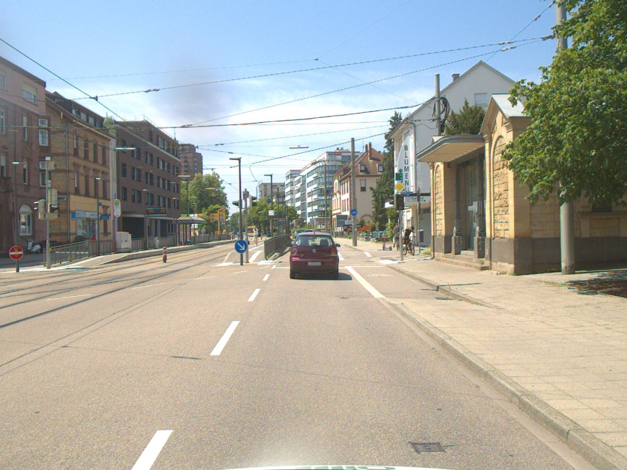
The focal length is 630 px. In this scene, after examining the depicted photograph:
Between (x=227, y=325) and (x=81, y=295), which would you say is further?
(x=81, y=295)

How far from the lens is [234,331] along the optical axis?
9.45 m

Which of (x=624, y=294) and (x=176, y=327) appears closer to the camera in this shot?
(x=176, y=327)

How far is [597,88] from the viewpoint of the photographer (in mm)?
11751

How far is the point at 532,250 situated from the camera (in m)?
18.8

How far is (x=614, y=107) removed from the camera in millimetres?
12308

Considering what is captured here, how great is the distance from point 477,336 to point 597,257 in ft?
39.9

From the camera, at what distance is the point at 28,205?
52.7m

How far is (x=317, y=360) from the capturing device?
24.2ft

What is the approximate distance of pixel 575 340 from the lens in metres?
8.00

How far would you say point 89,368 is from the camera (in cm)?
704

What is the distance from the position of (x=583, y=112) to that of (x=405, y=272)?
11084 mm

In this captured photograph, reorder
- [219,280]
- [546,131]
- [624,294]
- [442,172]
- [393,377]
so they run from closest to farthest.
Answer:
[393,377] < [624,294] < [546,131] < [219,280] < [442,172]

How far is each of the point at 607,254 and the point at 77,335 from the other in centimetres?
1555

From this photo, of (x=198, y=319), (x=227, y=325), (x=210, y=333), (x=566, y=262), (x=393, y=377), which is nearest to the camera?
(x=393, y=377)

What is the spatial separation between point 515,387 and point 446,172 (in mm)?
22740

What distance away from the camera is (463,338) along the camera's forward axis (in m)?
8.28

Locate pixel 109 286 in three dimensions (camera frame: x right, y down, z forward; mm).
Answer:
(-5935, 1438, 18364)

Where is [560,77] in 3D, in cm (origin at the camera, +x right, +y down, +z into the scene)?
(534, -325, 1367)

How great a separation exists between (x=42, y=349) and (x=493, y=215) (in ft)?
52.8

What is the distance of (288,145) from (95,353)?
1933 inches

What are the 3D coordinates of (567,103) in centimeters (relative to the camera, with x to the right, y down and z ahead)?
(521, -256, 1297)

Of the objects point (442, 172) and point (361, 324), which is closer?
point (361, 324)
